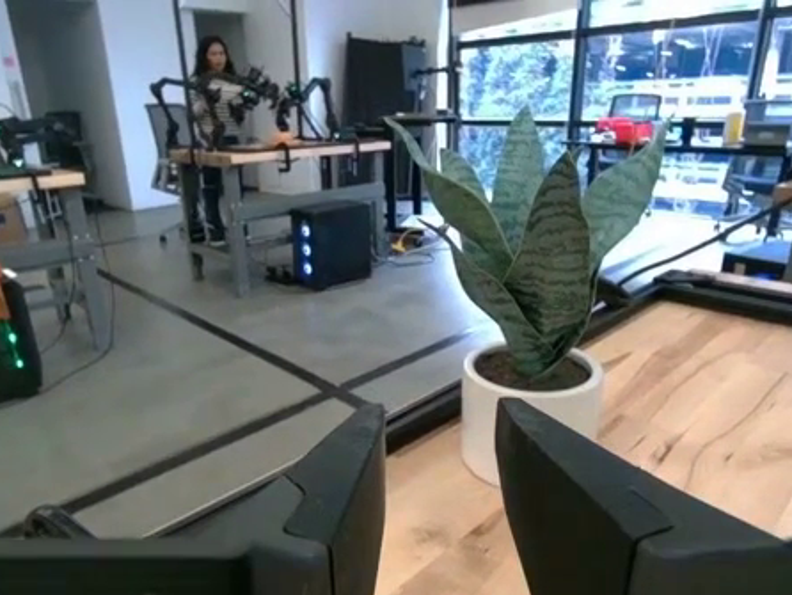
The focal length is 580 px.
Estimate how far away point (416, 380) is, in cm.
247.5
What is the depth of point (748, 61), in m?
3.89
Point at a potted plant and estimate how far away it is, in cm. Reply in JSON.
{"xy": [542, 233], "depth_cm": 31.1}
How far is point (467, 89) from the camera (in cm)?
497.4
